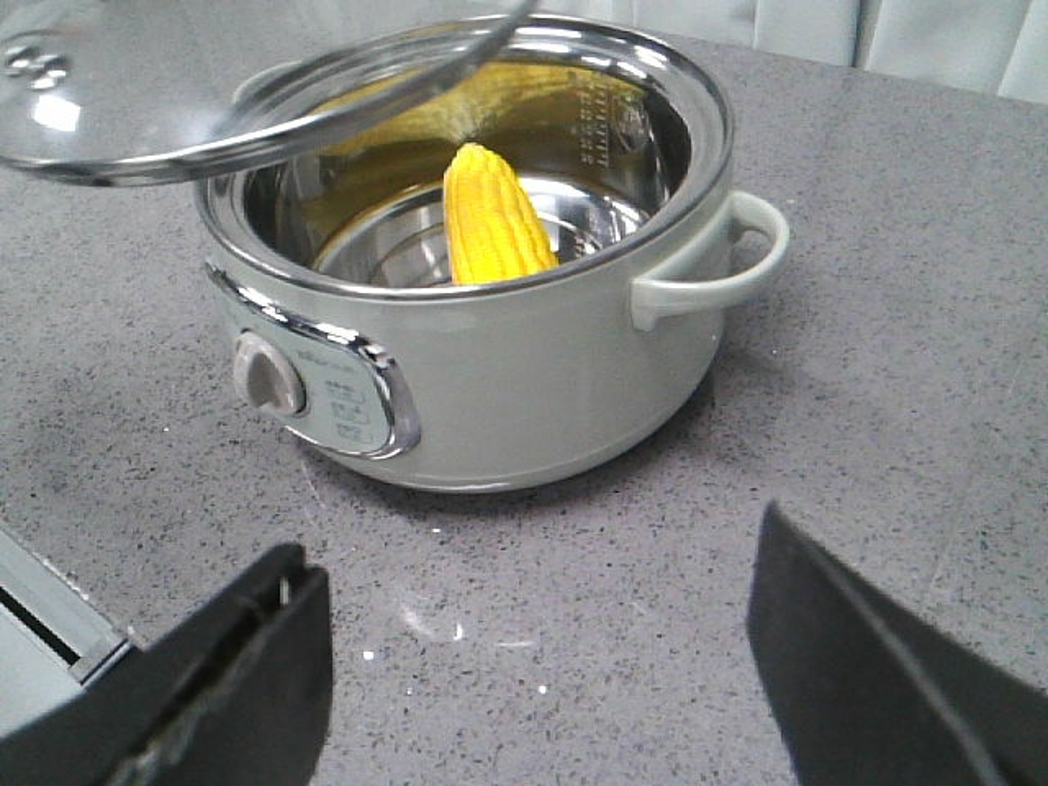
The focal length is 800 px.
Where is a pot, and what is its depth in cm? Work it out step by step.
Location: (438, 385)
Edge pixels: (246, 399), (730, 160)
Span in the image = √((730 - 246)² + (399 - 160)²) = 540 px
Physical span ≈ 21.9 cm
Depth = focal length × physical span / span in the image = 800 × 21.9 / 540 = 32.4 cm
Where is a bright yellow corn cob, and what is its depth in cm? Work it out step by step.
Location: (496, 236)
Edge pixels: (445, 217), (533, 205)
Span in the image = √((533 - 445)² + (217 - 205)²) = 89 px
Physical span ≈ 4.4 cm
Depth = focal length × physical span / span in the image = 800 × 4.4 / 89 = 39.6 cm
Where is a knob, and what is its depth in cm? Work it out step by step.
Location: (267, 383)
Edge pixels: (234, 349), (297, 411)
Span in the image = √((297 - 234)² + (411 - 349)²) = 88 px
Physical span ≈ 3.5 cm
Depth = focal length × physical span / span in the image = 800 × 3.5 / 88 = 31.8 cm
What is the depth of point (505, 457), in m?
0.339
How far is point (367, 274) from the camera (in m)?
0.451
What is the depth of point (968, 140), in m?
0.566
